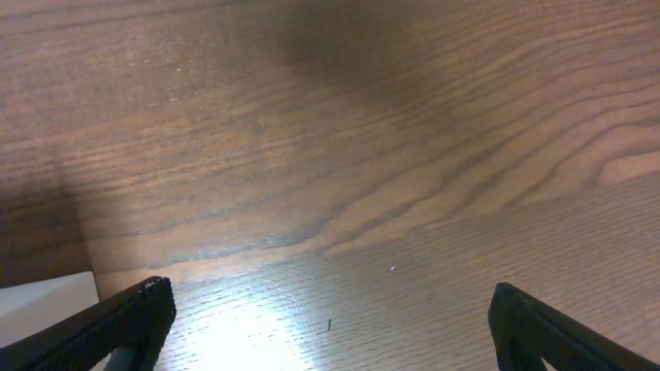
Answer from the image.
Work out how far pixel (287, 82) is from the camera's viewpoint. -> Approximately 9.4in.
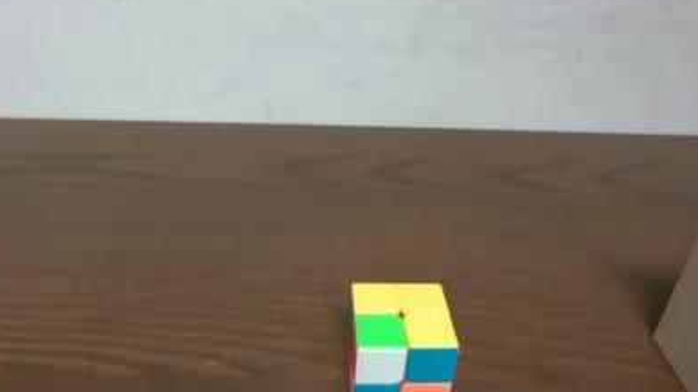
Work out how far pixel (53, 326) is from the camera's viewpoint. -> Approximately 13.6in.
